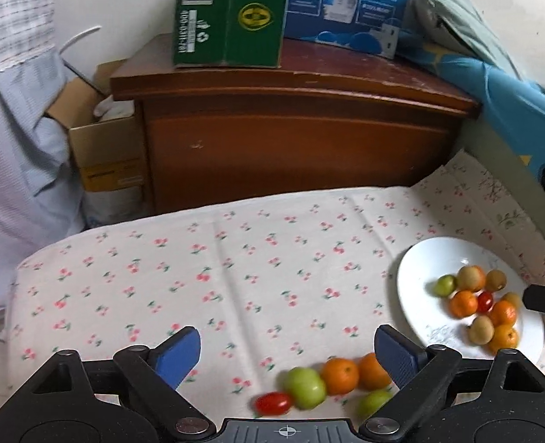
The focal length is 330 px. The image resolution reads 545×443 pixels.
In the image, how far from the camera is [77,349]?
235mm

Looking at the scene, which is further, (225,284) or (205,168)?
(205,168)

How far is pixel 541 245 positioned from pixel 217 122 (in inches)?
16.67

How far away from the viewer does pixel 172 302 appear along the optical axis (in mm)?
287

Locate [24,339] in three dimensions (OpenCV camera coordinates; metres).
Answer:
(-0.239, 0.104, 0.227)

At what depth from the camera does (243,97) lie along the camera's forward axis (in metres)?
0.351

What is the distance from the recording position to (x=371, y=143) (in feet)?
1.389

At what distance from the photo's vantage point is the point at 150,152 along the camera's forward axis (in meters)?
0.374

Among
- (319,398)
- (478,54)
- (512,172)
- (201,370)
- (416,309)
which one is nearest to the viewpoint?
(319,398)

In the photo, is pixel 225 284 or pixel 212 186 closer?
pixel 225 284

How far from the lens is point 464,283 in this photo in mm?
295

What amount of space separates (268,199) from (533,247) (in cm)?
35.1

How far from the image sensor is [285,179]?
17.28 inches

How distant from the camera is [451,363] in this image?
0.080 m

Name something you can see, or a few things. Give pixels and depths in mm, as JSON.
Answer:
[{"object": "white plate", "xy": [420, 282], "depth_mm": 326}, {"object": "green carton", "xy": [228, 8], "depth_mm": 274}, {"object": "green fruit", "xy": [306, 387], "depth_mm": 217}, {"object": "wooden cabinet", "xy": [296, 134], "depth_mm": 397}, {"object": "cardboard box", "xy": [106, 155], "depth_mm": 486}, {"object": "red tomato", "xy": [273, 402], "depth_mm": 213}]

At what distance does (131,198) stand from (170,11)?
431 mm

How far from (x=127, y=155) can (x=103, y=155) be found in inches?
1.72

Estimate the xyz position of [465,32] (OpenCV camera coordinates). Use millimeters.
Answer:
(307, -320, 397)
